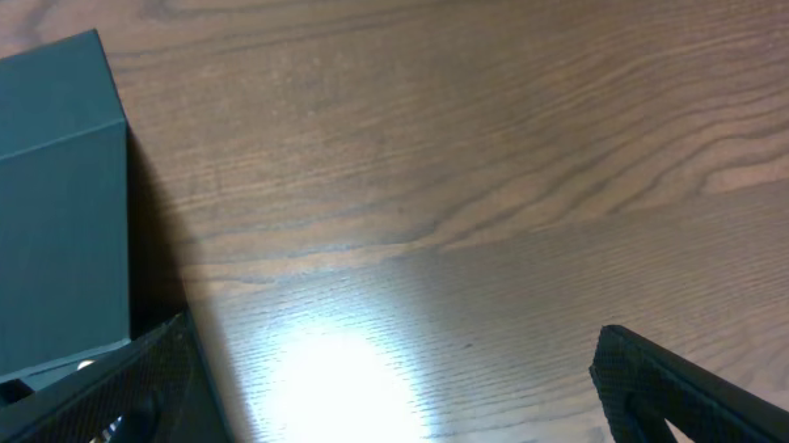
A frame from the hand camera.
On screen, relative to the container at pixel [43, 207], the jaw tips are lower.
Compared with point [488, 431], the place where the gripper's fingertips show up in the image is higher.
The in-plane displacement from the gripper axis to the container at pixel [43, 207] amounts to 27 centimeters to the left and 7 centimeters down.
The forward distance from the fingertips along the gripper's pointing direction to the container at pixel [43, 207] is 23 centimeters.
